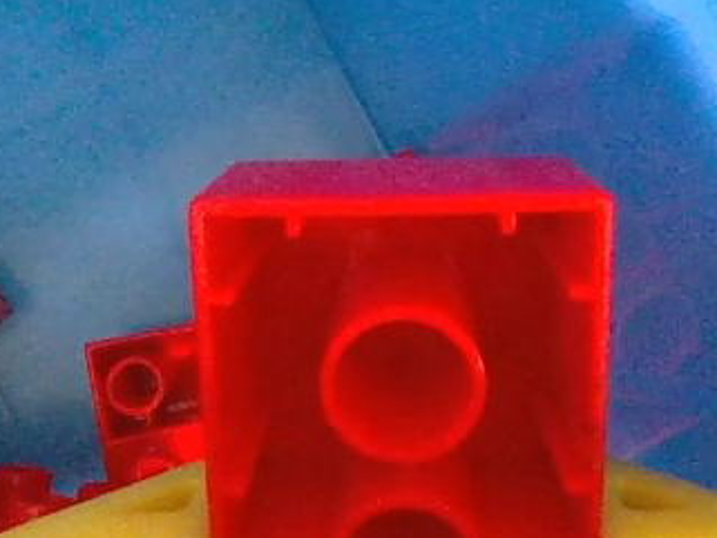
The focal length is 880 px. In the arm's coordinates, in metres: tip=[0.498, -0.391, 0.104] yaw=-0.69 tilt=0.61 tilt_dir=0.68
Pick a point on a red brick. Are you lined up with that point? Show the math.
Red brick: at (400, 445)
Going straight down, the gripper lands at: (400, 507)
Offset right in the image ≈ -0.004 m
Offset up in the image ≈ 0.011 m
Image right, in the arm's axes = (cos(yaw), sin(yaw)) = (cos(-0.69), sin(-0.69)) = (0.771, -0.637)
Image up, in the arm's axes = (-sin(yaw), cos(yaw)) = (0.637, 0.771)
Move = offset right · image right + offset up · image up = -0.004 · (0.771, -0.637) + 0.011 · (0.637, 0.771) = (0.004, 0.011) m
Target = tip + move = (0.498, -0.391) + (0.004, 0.011) = (0.502, -0.380) m
Length of the move = √(0.004² + 0.011²) = 0.012 m
Lined up (within 0.02 m)? 0.012 < 0.02, so yes
